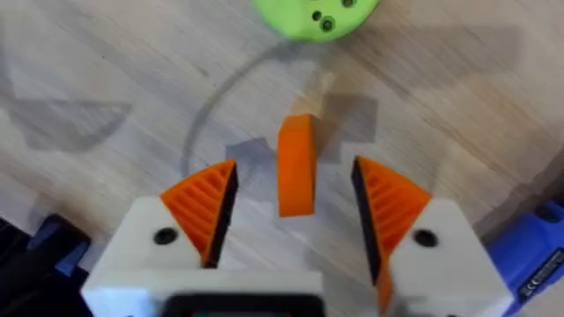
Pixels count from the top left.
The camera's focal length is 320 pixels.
Is the surface at (541, 17) nearer to the point the photo was taken from than the small orange ribbed wedge at (296, 165)? Return a boolean.
false
Is the surface at (15, 227) nearer to the point the photo was taken from than the surface at (261, 122)? Return a boolean.
false
Is the surface at (309, 49) nearer to the point the photo was taken from than the surface at (170, 216)? Return a boolean.
false
Is the surface at (508, 28) nearer to the point the photo was taken from than the surface at (144, 124)? Return a boolean.
true
How far does the surface at (15, 227) sit from the small orange ribbed wedge at (296, 165) in centimetres? Just the number.
31
